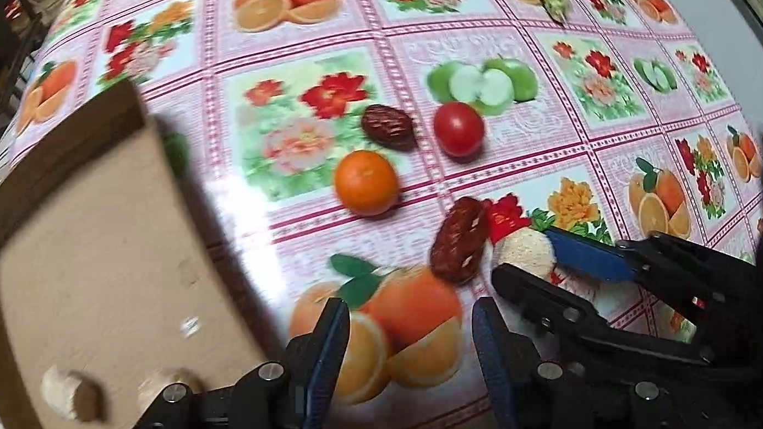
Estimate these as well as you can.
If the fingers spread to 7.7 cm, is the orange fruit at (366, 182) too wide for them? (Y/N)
N
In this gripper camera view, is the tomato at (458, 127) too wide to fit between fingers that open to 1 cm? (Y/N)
Y
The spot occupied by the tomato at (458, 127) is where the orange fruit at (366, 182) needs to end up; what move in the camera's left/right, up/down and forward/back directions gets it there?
Right 4.8 cm, then up 3.2 cm, then forward 1.7 cm
